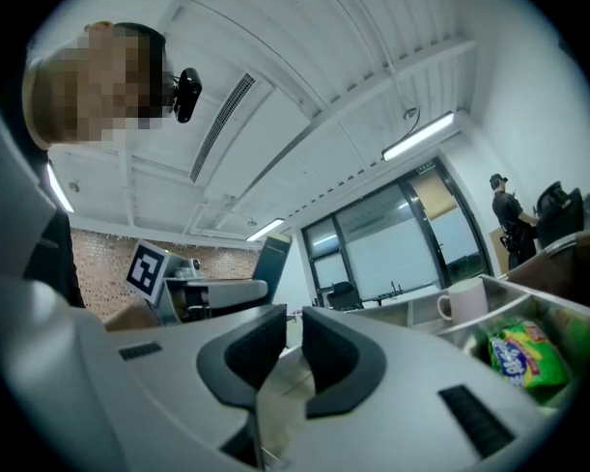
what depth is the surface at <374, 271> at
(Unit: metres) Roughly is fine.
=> Maybe 2.69 metres.
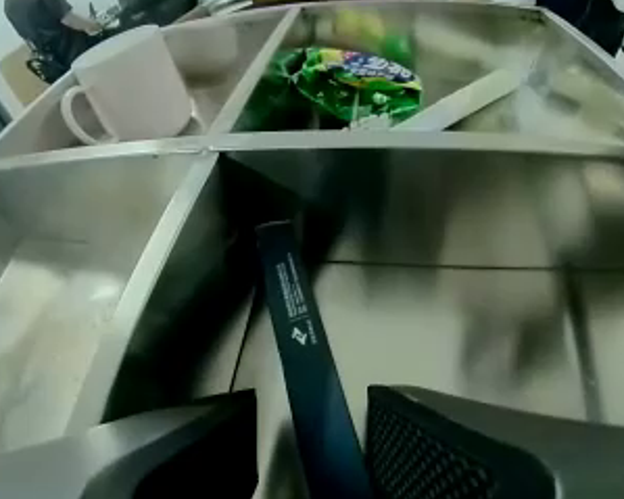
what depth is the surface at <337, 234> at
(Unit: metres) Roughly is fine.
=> Maybe 0.15 metres.
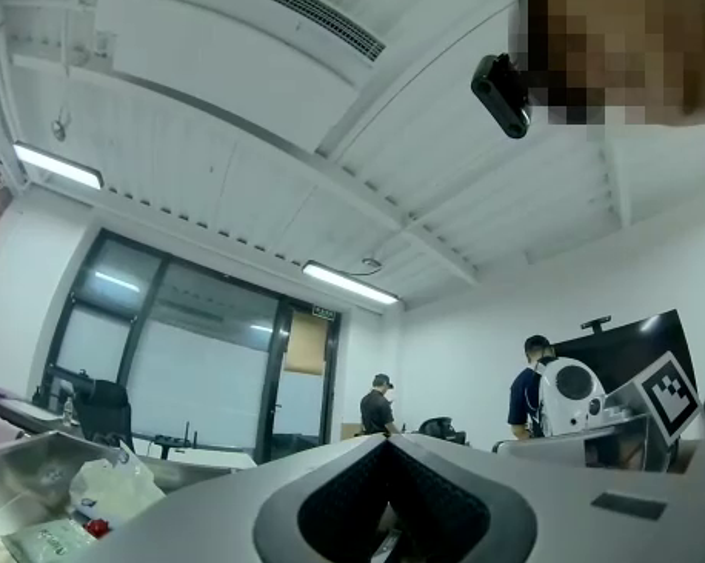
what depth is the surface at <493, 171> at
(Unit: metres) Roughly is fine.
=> Maybe 1.69 metres.
